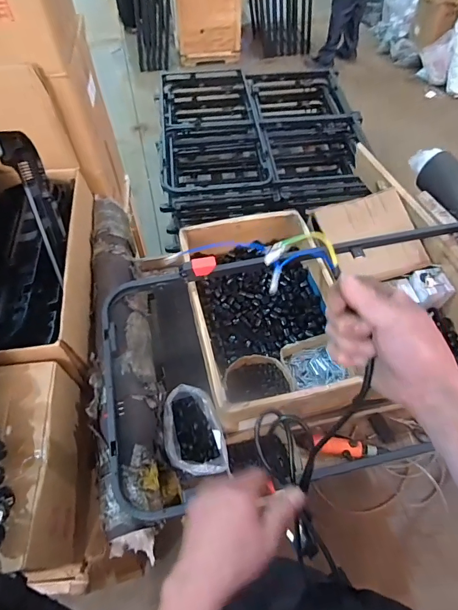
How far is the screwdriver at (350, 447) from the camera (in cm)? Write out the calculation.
Edges: (313, 440), (379, 453)
Real size parallel to the image plane ≈ 16.1 cm
Size in pixels = √((379 - 313)² + (453 - 440)²) = 67 px
Focal length ≈ 370 px
Depth = focal length × real size / size in pixels = 370 × 16.1 / 67 = 88.9 cm
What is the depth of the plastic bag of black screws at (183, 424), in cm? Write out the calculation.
Edges: (186, 384), (198, 477)
Real size parallel to the image plane ≈ 20.9 cm
Size in pixels = √((198 - 186)² + (477 - 384)²) = 94 px
Depth = focal length × real size / size in pixels = 370 × 20.9 / 94 = 82.3 cm
